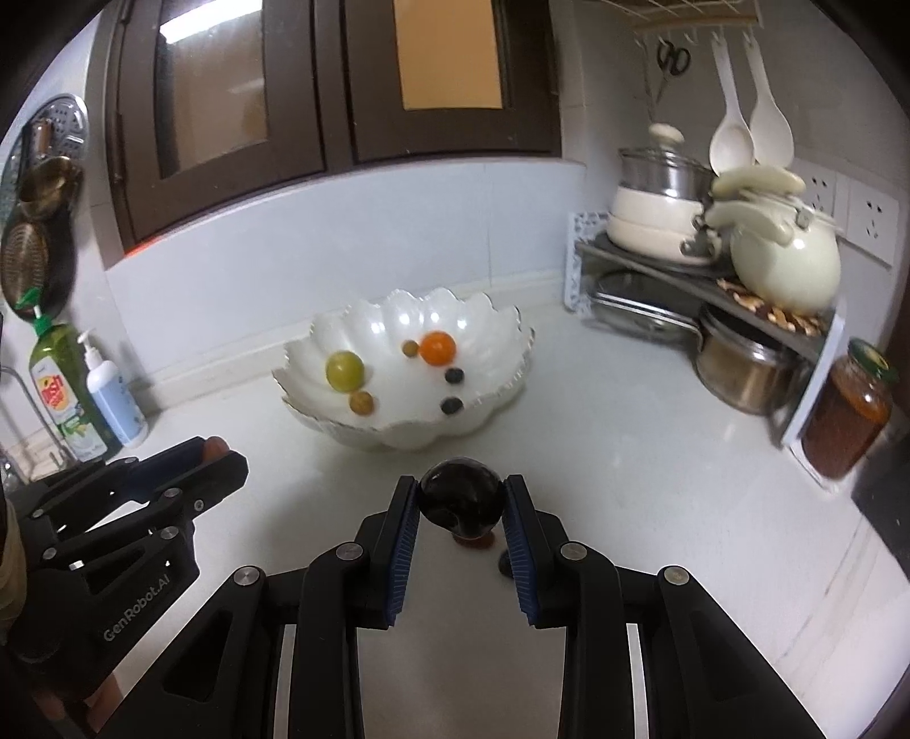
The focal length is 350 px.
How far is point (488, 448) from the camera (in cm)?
32.7
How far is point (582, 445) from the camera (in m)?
0.318
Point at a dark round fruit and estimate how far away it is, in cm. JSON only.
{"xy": [462, 496], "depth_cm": 10.7}
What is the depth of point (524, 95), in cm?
42.2
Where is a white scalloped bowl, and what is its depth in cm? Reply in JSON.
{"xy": [494, 342], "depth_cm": 41.0}
